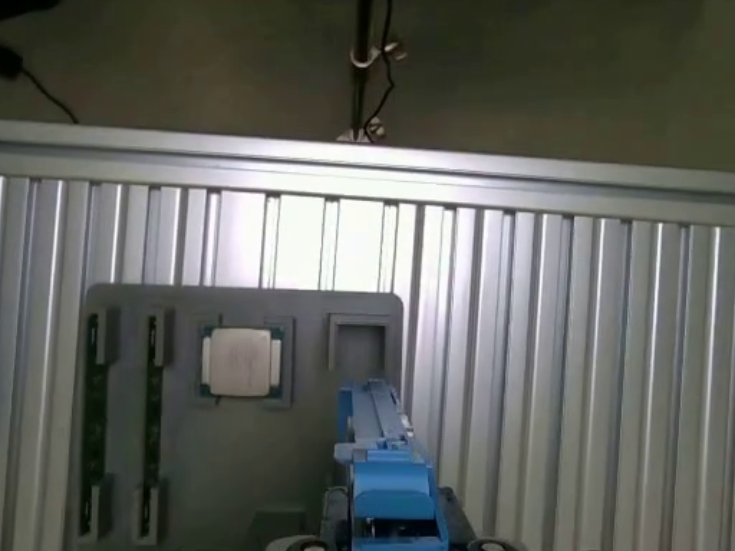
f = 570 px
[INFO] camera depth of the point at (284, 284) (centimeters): 37
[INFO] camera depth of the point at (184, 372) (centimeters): 36
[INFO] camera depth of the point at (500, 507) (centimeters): 37
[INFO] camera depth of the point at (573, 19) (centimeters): 125
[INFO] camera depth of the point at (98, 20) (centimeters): 117
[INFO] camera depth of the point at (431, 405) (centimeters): 37
